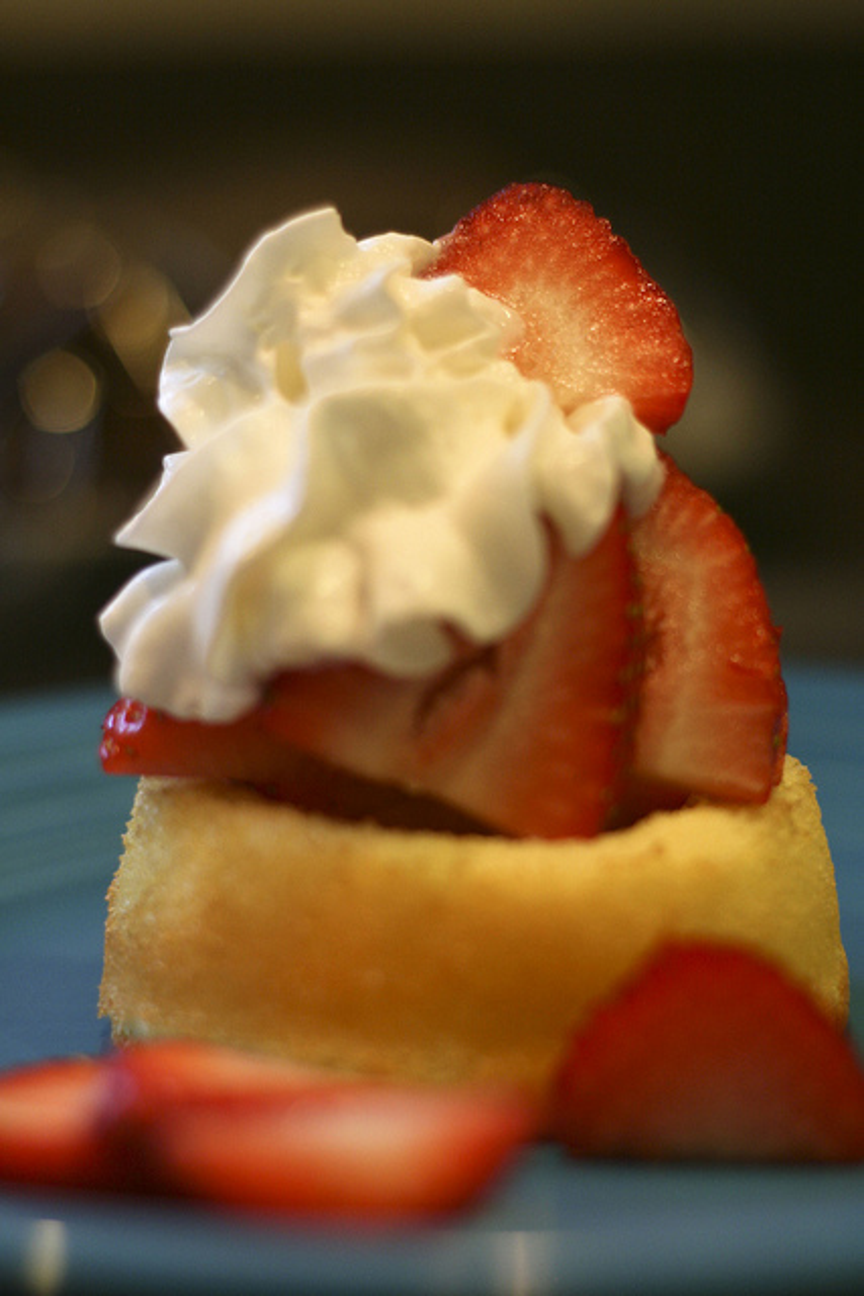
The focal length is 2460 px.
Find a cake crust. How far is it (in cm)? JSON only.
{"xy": [440, 928], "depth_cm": 25.8}
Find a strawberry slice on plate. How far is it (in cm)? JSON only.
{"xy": [306, 1137], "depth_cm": 22.1}
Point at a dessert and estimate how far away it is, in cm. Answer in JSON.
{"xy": [442, 665], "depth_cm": 25.4}
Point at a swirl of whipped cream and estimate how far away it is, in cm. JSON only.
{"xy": [353, 476], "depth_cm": 26.1}
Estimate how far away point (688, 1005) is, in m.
0.230
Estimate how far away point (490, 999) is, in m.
0.257
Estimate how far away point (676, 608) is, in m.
0.274
